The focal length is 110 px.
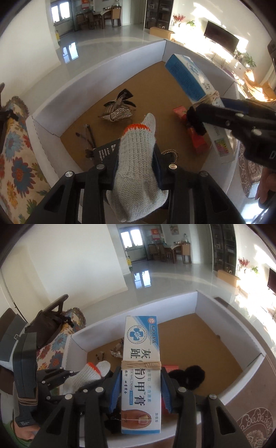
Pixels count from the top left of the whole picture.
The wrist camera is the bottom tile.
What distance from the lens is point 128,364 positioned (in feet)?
0.386

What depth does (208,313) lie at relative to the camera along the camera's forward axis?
29.5cm

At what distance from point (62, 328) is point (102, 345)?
617mm

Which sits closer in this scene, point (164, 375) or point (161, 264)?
point (164, 375)

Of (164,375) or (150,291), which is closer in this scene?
(164,375)

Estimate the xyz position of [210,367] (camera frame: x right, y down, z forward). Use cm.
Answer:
(19.3, 6.7, 23.7)

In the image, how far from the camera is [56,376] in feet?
0.459

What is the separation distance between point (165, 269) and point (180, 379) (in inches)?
127.62

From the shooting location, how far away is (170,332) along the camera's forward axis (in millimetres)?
340

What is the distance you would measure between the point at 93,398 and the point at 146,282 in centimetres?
237.5

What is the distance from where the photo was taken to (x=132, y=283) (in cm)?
214.8

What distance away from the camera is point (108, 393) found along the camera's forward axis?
0.073 m

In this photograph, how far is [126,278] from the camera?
8.239 feet

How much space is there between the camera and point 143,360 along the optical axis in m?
0.120

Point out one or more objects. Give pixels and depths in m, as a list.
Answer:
- red box [171,367]: 0.249 m
- cream box [141,375]: 0.112 m

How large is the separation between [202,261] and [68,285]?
4.495 m

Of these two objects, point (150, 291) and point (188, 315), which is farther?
point (150, 291)

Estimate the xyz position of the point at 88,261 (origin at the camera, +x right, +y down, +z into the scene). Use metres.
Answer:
(-0.847, -1.344, 1.232)
